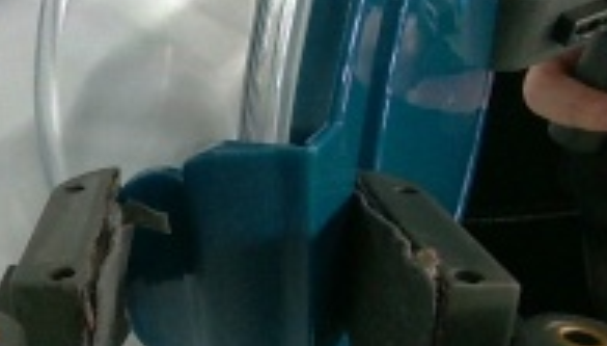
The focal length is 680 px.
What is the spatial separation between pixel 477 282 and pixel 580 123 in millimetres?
248

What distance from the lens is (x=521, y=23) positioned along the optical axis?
199 millimetres

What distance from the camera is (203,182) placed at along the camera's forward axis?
0.092 metres

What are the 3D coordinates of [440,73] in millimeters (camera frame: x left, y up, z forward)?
(-32, 24, 174)

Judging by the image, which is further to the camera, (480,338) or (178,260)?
(178,260)

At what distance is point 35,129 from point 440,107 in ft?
0.338

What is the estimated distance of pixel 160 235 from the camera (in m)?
0.101

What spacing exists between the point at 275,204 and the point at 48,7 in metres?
0.130

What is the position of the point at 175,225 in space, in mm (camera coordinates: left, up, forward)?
(19, -8, 100)

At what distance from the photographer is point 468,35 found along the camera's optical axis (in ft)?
0.606

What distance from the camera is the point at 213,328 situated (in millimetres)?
98

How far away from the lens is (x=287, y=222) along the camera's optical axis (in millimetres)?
91

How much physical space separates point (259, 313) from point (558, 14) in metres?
0.145

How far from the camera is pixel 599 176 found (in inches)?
14.84

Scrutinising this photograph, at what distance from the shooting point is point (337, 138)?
9.6cm

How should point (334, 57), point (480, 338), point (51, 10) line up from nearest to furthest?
point (480, 338) < point (334, 57) < point (51, 10)

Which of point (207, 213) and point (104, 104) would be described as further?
point (104, 104)
